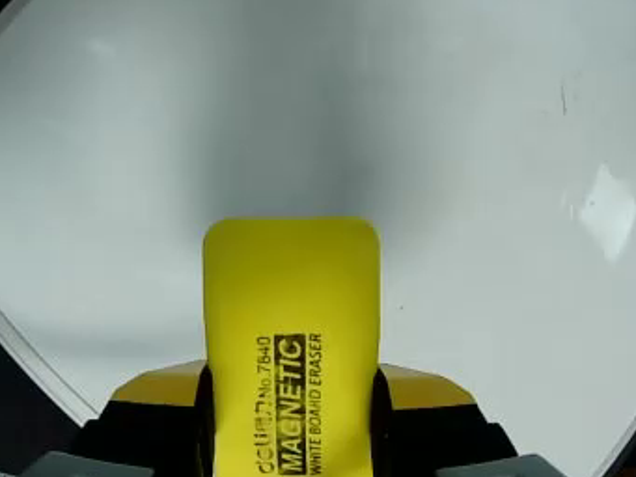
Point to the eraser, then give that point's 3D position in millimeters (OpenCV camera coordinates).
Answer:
(290, 321), at (-7, 20, 95)

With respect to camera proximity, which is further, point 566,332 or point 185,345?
point 566,332

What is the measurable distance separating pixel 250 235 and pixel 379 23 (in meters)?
0.160

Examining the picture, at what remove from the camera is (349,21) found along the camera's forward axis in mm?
191

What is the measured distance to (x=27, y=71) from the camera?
0.554 feet

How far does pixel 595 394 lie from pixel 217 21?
0.358m

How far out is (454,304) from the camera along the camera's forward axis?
0.673 feet

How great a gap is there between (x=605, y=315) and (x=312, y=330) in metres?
0.245

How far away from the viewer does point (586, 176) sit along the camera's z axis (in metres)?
0.215

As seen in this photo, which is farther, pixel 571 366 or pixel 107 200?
pixel 571 366

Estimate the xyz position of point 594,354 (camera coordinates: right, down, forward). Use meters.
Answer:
(0.198, 0.088, 0.223)

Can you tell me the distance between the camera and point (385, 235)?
0.199 metres

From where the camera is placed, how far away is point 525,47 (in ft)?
0.676

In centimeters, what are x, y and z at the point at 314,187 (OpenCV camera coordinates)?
(-0.2, -2.5, 19.3)

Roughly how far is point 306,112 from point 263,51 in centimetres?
4.1

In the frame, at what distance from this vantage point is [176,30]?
0.590 ft

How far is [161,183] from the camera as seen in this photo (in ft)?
0.601

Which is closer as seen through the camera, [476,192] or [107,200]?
[107,200]
